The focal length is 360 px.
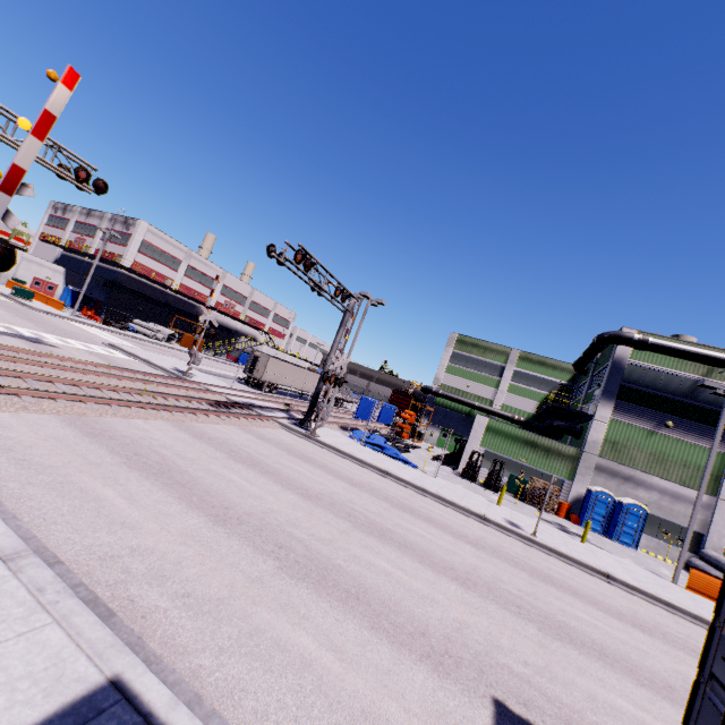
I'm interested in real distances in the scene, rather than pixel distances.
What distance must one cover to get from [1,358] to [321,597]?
15.0 meters

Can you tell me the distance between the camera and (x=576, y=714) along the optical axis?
5.95 m

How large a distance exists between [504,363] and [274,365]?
92.7 feet

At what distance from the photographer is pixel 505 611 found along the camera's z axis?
8672 mm

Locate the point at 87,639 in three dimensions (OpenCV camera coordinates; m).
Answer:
(-2.90, 2.92, 3.83)

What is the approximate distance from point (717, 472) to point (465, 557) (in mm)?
24548

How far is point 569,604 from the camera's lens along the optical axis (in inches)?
416

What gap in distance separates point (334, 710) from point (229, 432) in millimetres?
12717

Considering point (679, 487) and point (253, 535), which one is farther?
point (679, 487)

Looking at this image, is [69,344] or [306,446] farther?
[69,344]

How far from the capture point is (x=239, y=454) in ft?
43.1

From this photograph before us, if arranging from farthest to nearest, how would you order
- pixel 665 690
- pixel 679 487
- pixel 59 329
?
pixel 59 329 → pixel 679 487 → pixel 665 690

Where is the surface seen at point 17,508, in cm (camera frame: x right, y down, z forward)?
(-563, 238, 592)

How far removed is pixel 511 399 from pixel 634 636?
36450mm

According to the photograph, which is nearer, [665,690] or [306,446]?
[665,690]

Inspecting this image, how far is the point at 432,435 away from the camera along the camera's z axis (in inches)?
1850

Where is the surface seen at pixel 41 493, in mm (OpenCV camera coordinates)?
(-5793, 2360, 6539)

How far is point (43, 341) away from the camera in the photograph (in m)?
20.6

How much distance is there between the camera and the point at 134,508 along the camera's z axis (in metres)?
7.18

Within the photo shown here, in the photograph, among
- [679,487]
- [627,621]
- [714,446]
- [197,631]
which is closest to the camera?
[197,631]

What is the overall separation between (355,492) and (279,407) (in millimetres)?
15281

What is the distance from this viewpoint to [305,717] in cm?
418

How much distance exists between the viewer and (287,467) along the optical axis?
1379cm
